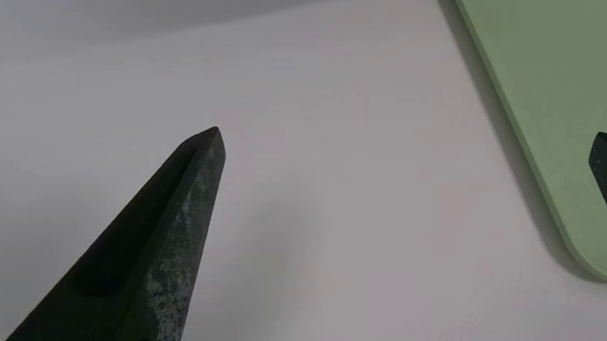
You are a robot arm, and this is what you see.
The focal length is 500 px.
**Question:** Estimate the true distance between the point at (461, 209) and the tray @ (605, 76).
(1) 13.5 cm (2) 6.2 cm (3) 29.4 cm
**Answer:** 1

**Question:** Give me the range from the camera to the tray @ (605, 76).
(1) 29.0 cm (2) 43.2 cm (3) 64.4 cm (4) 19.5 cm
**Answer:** 1

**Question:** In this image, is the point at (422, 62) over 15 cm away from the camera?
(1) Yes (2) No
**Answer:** 1

